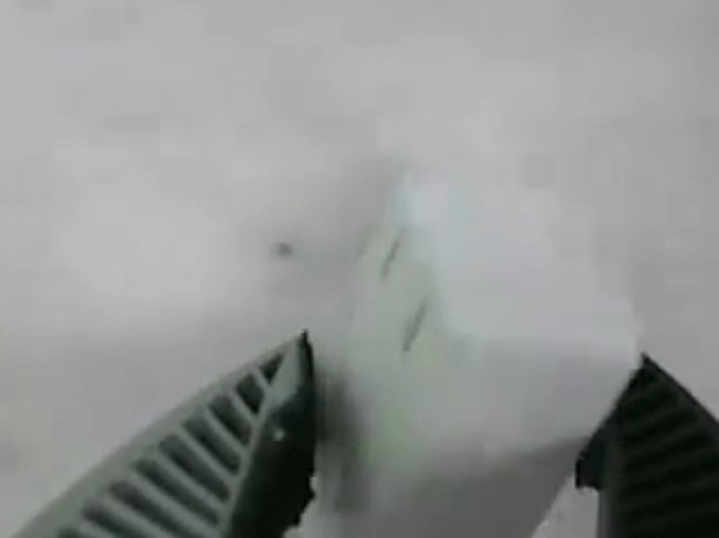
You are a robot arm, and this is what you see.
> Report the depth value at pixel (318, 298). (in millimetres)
140 mm
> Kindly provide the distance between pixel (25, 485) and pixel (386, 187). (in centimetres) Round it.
7 cm
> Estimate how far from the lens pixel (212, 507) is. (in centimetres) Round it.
10 cm
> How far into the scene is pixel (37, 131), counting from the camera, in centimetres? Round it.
13 cm
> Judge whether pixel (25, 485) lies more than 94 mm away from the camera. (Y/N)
Y
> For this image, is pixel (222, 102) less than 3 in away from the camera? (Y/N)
N
